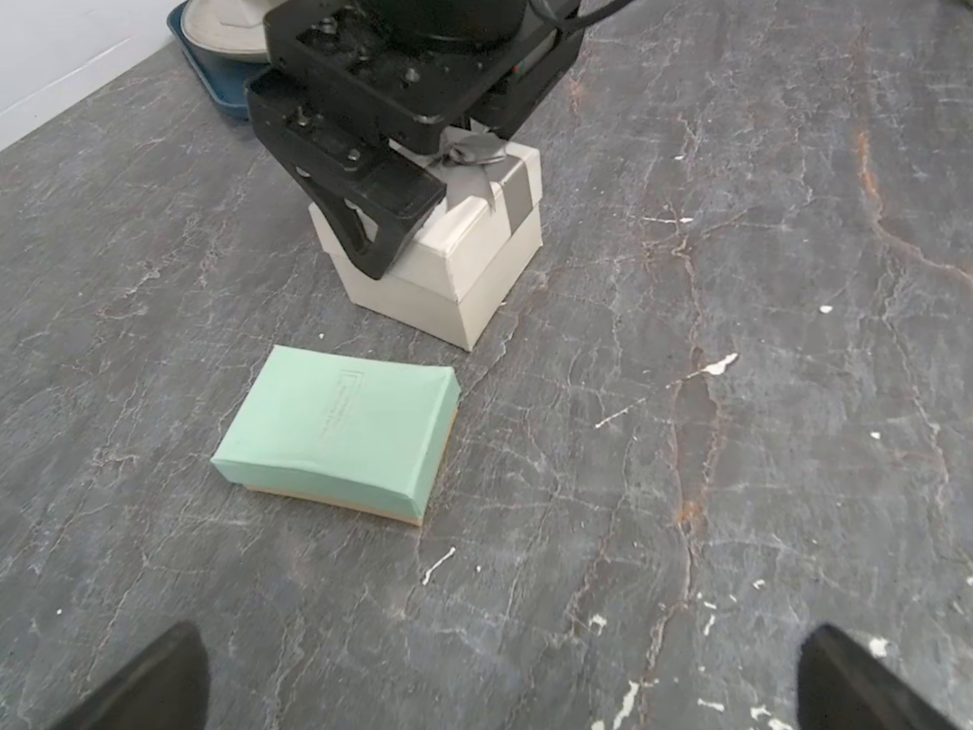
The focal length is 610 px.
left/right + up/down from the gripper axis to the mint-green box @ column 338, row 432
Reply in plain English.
Shift 2.4 in to the left and 2.2 in down.
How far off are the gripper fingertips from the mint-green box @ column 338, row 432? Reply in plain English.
Roughly 5.7 in.
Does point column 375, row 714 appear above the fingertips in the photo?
No.
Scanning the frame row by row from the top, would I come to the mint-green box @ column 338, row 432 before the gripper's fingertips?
Yes.
